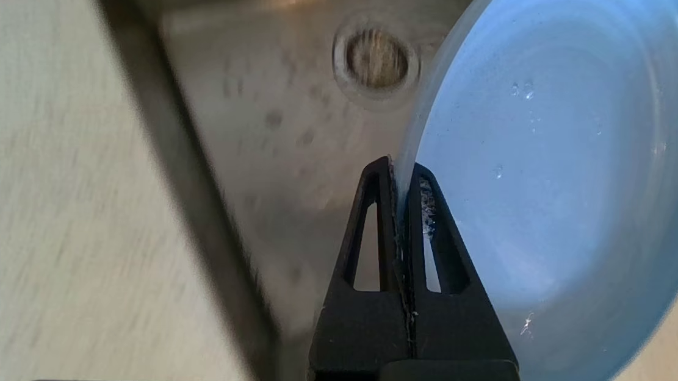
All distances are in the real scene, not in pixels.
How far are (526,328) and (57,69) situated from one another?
28.1cm

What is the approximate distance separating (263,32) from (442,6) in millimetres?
251

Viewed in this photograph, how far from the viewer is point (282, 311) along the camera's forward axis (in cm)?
45.4

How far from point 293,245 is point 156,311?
0.246 meters

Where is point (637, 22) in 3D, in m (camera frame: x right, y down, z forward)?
(0.127, -0.071, 0.163)

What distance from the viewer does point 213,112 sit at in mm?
453

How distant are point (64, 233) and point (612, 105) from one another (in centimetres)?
28.2

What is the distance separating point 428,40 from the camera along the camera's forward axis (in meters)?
0.538

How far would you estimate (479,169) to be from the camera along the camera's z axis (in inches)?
6.17

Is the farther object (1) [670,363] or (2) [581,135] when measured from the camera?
(1) [670,363]

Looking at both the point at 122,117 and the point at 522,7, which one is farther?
the point at 122,117

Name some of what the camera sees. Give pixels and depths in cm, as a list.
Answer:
- drain strainer (378, 60): 51.7 cm

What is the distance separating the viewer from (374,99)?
51.1 cm

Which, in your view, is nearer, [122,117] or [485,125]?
[485,125]

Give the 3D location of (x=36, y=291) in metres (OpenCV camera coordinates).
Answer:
(-0.156, 0.052, 0.211)

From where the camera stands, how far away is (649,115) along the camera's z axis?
184mm

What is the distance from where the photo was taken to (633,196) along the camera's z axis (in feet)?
0.636

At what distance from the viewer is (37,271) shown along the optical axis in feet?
0.696
